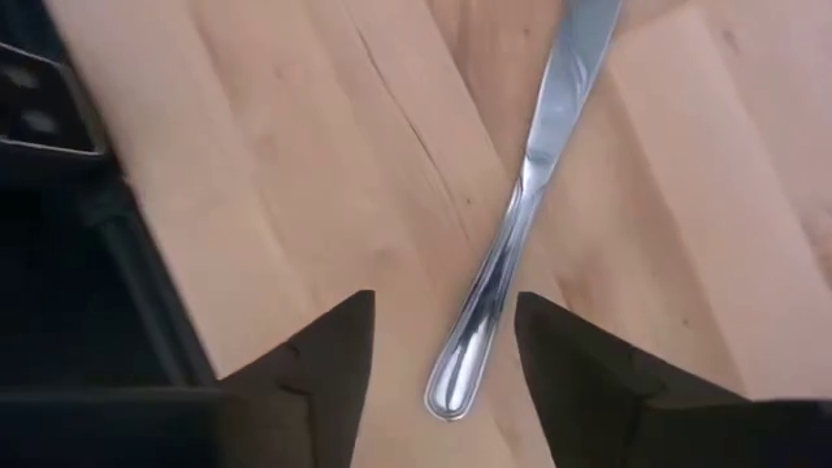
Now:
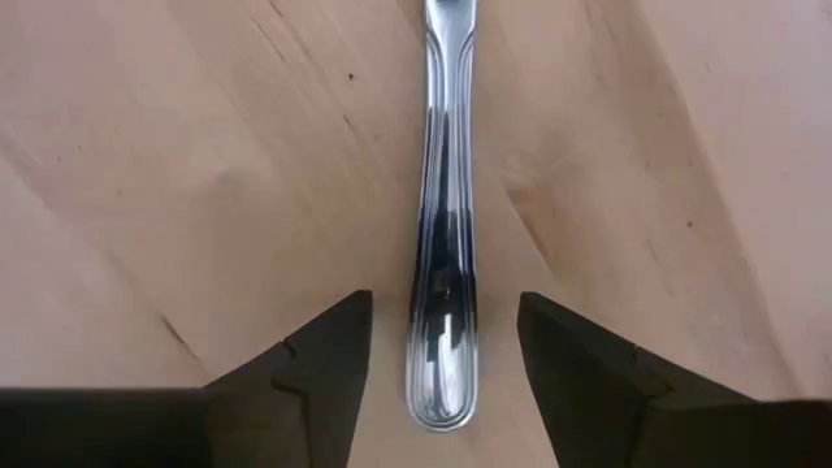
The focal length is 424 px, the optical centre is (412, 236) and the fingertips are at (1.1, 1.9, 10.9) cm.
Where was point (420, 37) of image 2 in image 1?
[513, 181]
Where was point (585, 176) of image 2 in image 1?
[611, 278]
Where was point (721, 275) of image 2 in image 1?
[708, 362]
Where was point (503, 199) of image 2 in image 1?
[553, 283]
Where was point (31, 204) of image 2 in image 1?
[274, 247]
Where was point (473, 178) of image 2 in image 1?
[522, 260]
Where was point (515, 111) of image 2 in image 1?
[566, 230]
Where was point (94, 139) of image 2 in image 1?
[316, 217]
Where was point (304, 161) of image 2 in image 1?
[432, 249]
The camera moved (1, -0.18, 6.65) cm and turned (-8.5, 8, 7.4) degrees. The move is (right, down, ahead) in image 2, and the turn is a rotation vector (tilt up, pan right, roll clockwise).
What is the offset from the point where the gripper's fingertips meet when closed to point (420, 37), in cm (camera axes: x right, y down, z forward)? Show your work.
In image 1: (513, 181)
Lens distortion: small
Corrected for the turn = (513, 181) rotated by (8.5, -8, -7.4) degrees = (442, 108)
Shift in y = 108 - 37 = 71 px
Pixels from centre = 108 - 236 = -128 px
Depth = (focal length · move down - pixels from centre · move ahead) / shift = (424 · (-0.18) - (-128) · 6.65) / 71 = (-76.32 - (-851.2)) / 71 = 774.88 / 71 = 10.9 cm
Right of the camera = (x - centre x) · depth / focal length = (420 - 412) · 10.9 / 424 = 0.2 cm
Down from the camera = (y - centre y) · depth / focal length = (37 - 236) · 10.9 / 424 = -5.1 cm
From the fingertips = (right, down, depth) - fingertips = (0.2, -5.1, 10.9) - (1.1, 1.9, 10.9) = (-0.9, -7.0, 0.0) cm
Would closing now pinch that exact spot? no
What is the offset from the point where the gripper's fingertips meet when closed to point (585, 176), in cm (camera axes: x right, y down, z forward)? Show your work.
In image 1: (611, 278)
Lens distortion: small
Corrected for the turn = (611, 278) rotated by (8.5, -8, -7.4) degrees = (542, 194)
Shift in x = 542 - 585 = -43 px
Pixels from centre = 542 - 412 = 130 px
Depth = (focal length · move right - pixels from centre · move ahead) / shift = (424 · 1 - 130 · 6.65) / (-43) = (424 - 864.5) / (-43) = -440.5 / (-43) = 10.2 cm
Right of the camera = (x - centre x) · depth / focal length = (585 - 412) · 10.2 / 424 = 4.2 cm
Down from the camera = (y - centre y) · depth / focal length = (176 - 236) · 10.2 / 424 = -1.4 cm
From the fingertips = (right, down, depth) - fingertips = (4.2, -1.4, 10.2) - (1.1, 1.9, 10.9) = (3.1, -3.3, -0.7) cm
Would closing now pinch that exact spot? no
